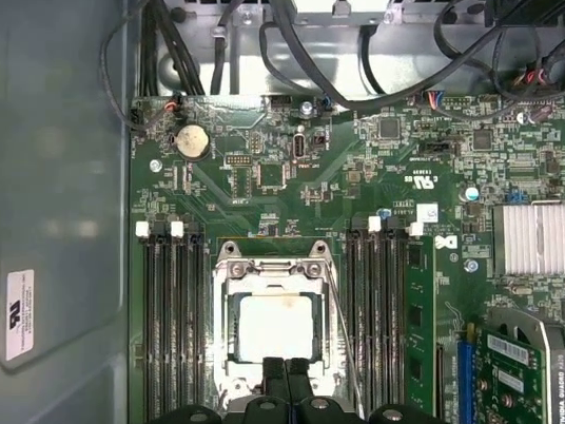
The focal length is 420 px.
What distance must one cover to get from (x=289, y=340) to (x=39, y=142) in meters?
0.168

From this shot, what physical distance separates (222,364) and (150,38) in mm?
216

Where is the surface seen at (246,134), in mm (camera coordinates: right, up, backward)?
(-23, 48, -261)

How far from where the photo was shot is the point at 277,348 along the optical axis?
246 mm

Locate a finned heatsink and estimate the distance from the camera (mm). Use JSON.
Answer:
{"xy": [537, 241], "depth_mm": 254}

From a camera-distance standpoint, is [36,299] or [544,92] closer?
[36,299]

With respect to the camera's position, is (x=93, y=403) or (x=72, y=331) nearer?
(x=72, y=331)

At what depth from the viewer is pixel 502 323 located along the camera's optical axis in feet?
0.736

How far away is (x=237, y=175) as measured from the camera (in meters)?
0.259

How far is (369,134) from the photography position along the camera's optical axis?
264 millimetres

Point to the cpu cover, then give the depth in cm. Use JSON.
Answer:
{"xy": [273, 269], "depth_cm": 25.1}

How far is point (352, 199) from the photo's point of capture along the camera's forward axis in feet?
0.858

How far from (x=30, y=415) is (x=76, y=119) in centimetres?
12.5

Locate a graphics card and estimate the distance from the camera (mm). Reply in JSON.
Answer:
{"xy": [534, 379], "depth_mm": 193}

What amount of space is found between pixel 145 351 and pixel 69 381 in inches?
2.66

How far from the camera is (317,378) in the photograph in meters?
0.250

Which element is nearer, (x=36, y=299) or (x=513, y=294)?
(x=36, y=299)

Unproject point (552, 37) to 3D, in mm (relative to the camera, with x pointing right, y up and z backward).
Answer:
(163, 105, -258)

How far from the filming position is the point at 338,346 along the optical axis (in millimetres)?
254

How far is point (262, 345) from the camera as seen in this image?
24.6cm
